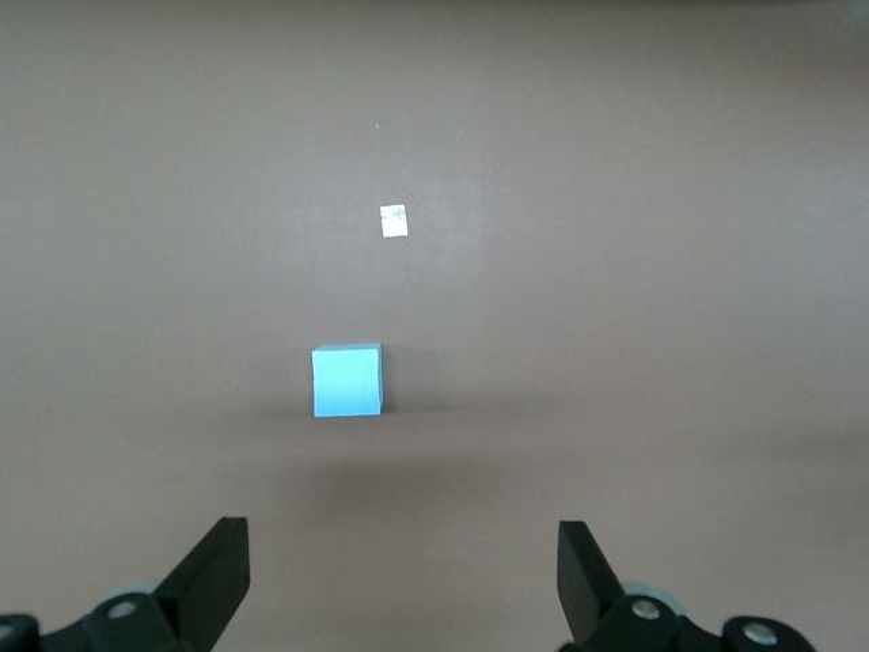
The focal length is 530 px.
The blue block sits 32.3 centimetres from the gripper's fingertips.
